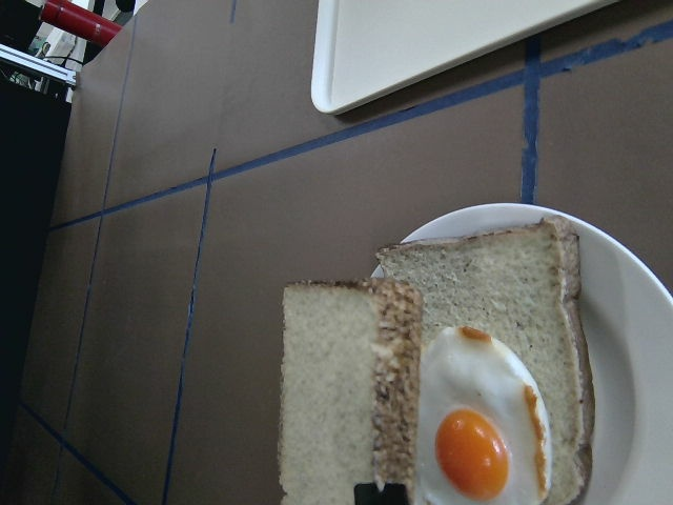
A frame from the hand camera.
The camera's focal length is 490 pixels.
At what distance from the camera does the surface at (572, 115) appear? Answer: 0.273 metres
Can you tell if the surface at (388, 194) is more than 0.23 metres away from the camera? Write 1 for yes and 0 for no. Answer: 1
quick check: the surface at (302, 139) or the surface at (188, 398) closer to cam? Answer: the surface at (302, 139)
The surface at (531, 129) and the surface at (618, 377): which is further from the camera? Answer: the surface at (531, 129)
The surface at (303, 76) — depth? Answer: 0.480 metres
